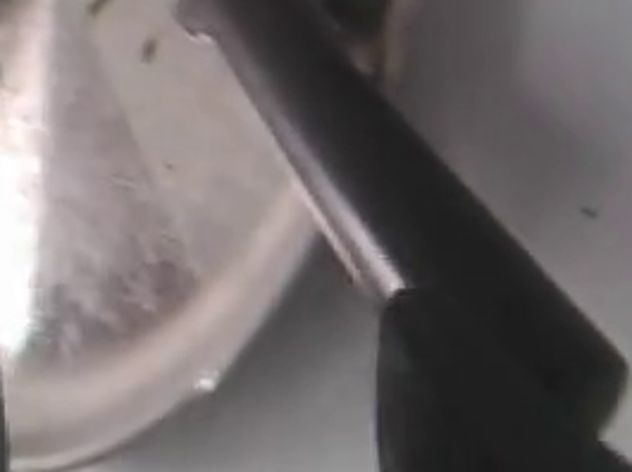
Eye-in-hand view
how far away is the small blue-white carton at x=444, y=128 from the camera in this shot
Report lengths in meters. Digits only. not in the image
The point at x=96, y=191 is how far from the camera in meters? Digits only. 0.280
Is there a plate in this image? (yes/no) yes
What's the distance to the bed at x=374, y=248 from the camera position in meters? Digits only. no bed in this image
